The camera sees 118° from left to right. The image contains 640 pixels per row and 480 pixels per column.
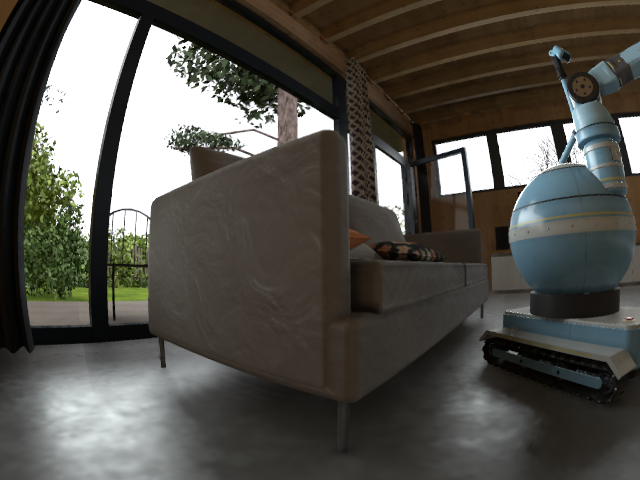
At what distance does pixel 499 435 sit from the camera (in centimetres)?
53.4

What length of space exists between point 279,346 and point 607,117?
1.236 metres

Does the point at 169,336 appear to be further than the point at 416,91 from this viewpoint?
No

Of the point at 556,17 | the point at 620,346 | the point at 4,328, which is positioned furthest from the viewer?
the point at 556,17

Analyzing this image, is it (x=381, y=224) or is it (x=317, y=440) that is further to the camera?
(x=381, y=224)

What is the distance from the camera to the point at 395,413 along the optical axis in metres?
0.744

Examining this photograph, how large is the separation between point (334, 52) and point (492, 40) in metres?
2.059

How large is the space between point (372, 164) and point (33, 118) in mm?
3198

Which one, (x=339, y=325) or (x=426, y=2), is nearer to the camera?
(x=339, y=325)

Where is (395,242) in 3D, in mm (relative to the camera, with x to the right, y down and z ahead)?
(389, 13, 1578)

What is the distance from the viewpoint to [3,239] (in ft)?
2.671

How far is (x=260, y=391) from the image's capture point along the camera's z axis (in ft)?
3.058

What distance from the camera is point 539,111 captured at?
4.127m

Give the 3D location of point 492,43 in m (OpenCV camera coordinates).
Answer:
(2.173, -2.475, 2.964)

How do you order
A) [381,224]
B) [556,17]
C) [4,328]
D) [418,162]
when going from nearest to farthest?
[4,328] < [381,224] < [556,17] < [418,162]

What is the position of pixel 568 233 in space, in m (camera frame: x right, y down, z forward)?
(0.758, -0.020, 0.741)

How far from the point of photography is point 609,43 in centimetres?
231.5

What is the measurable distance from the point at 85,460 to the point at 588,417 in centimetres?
114.2

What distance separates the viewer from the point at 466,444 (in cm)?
53.0

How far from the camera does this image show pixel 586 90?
71.9cm

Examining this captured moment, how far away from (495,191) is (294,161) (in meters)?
5.026

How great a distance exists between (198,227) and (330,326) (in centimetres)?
52.6

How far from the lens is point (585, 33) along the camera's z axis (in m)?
2.191
